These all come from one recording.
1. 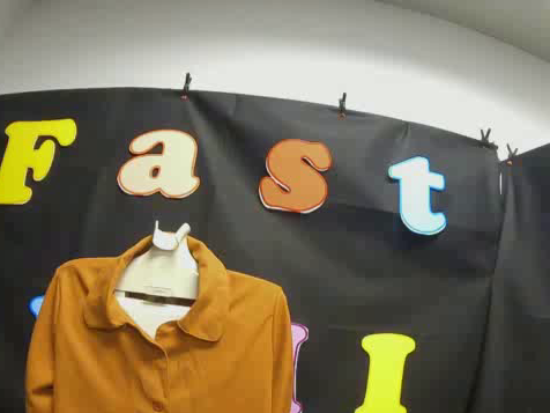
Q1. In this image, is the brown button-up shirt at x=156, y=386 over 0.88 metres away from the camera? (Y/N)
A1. N

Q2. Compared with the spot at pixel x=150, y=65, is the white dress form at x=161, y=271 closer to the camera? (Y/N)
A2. Y

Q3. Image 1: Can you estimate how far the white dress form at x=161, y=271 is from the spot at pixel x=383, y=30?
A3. about 1.7 metres

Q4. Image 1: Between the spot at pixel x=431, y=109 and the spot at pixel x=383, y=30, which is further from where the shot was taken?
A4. the spot at pixel x=383, y=30

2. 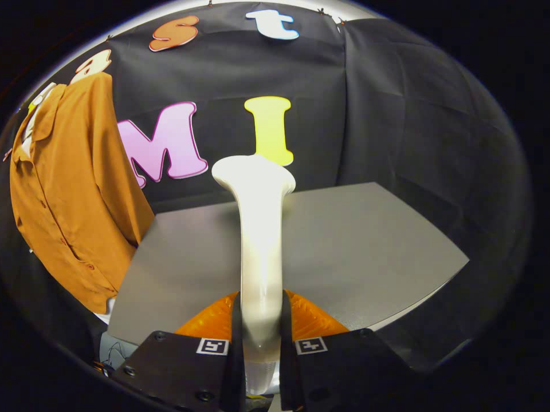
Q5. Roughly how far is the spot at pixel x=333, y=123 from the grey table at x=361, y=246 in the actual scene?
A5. about 0.6 metres

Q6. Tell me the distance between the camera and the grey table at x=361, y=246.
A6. about 0.2 metres

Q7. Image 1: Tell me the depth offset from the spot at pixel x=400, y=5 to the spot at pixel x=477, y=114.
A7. about -0.3 metres

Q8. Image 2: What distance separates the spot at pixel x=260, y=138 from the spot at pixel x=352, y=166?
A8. about 0.4 metres

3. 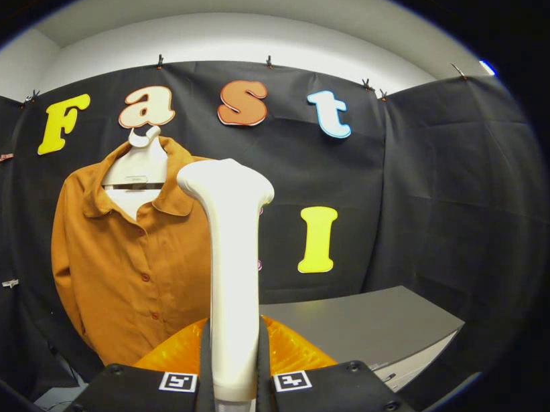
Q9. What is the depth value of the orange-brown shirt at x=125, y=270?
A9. about 0.3 metres

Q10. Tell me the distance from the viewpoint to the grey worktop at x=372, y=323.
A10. about 0.4 metres

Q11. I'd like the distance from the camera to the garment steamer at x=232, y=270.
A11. about 0.1 metres

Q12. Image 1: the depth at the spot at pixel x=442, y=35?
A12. about 1.7 metres

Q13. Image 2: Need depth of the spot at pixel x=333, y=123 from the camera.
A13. about 0.7 metres

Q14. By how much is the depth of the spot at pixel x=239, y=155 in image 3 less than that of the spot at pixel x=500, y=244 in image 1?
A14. 0.3 metres

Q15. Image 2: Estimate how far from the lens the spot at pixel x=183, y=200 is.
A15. about 0.7 metres

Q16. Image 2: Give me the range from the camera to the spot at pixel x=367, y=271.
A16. about 0.2 metres

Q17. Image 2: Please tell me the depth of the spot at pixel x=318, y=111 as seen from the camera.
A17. about 0.6 metres

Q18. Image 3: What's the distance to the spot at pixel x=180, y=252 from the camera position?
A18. about 0.3 metres

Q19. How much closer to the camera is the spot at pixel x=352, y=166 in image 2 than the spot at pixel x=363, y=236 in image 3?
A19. 0.2 metres

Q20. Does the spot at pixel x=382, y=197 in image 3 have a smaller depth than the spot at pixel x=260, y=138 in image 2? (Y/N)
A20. N

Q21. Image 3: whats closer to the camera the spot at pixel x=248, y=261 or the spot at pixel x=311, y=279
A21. the spot at pixel x=248, y=261

